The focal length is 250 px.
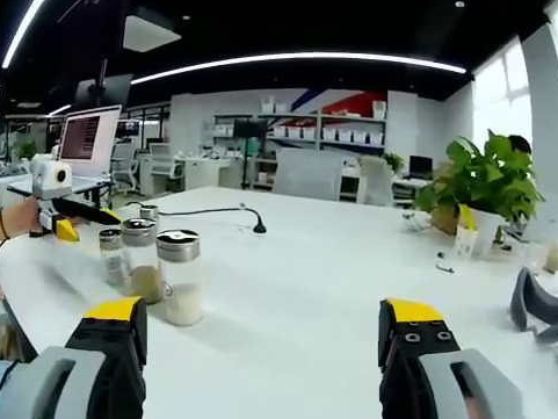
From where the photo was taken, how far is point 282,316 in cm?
33.6

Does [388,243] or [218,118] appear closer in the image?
[388,243]

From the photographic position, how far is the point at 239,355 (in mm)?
250

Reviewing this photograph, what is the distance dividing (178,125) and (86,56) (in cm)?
547.1

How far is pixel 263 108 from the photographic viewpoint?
5182 mm

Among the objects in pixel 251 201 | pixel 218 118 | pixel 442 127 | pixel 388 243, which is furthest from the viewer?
pixel 218 118

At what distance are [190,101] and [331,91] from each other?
10.948ft

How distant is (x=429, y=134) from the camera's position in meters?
4.311

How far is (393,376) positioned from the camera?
0.210ft

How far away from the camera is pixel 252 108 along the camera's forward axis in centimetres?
522.3

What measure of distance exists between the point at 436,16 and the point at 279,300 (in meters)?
3.278

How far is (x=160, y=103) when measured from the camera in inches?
200.40

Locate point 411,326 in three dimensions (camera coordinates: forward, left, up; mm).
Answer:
(83, -55, -49)

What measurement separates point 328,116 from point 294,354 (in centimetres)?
519.5

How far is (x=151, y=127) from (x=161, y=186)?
239.9 cm

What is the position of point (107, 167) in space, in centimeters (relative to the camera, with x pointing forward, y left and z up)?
(62.6, 53.9, 12.3)

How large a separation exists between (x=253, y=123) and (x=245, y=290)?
3992 mm

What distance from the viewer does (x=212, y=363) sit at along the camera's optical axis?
230mm

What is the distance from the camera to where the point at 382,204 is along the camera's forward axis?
1.983 metres

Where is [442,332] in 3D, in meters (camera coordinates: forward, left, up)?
(0.073, -0.066, -0.050)

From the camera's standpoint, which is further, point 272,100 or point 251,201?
point 272,100

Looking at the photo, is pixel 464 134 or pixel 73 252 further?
pixel 464 134

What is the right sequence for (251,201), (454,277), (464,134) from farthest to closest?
(464,134) → (251,201) → (454,277)
